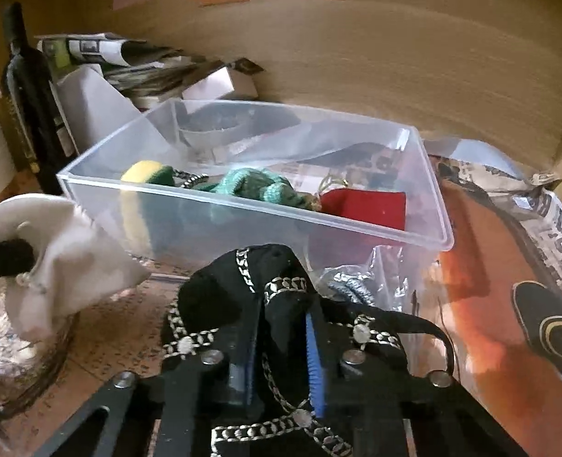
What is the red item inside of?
The red item is in the clear plastic bin.
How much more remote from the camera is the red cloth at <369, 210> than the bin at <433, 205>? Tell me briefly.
It's 5.8 cm deeper.
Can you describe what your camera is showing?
A clear plastic bin holding a few colourful soft items stands on a cluttered surface, with a black item with chain-like trim in front of it, a pale cloth item to the left and a dark bottle and papers behind.
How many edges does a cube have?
A cube has 12 edges.
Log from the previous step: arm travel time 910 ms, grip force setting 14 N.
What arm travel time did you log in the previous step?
The logged arm travel time was 910 ms.
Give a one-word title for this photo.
Clutter
